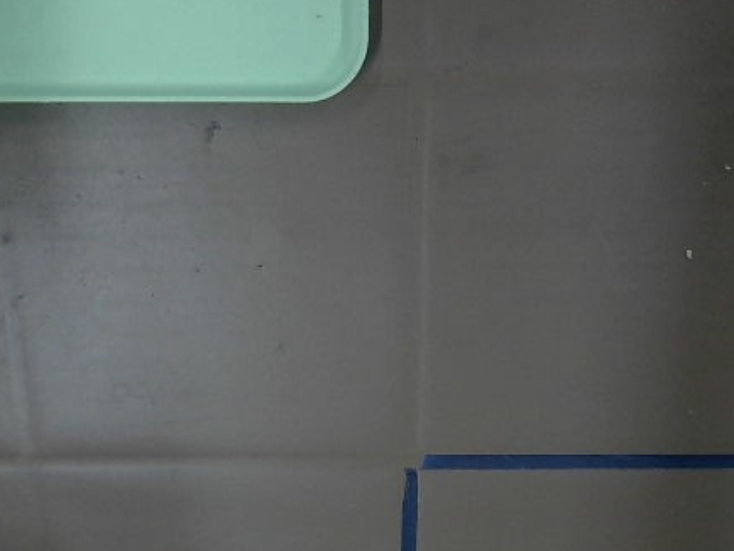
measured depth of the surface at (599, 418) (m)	0.492
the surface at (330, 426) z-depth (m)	0.492
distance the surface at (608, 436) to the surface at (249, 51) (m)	0.318
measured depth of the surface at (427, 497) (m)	0.505
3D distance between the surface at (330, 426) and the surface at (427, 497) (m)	0.080
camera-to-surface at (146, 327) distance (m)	0.473
